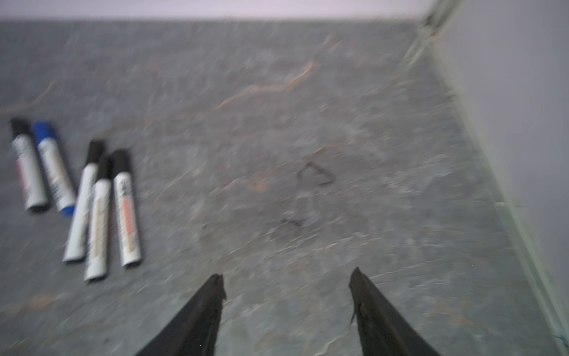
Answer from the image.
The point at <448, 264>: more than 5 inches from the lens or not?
yes

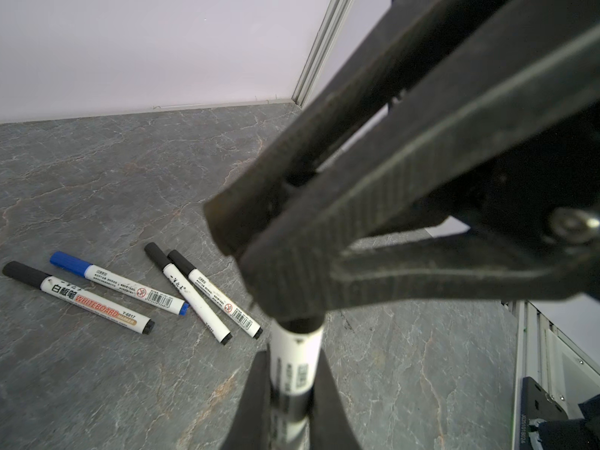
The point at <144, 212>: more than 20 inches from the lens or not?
no

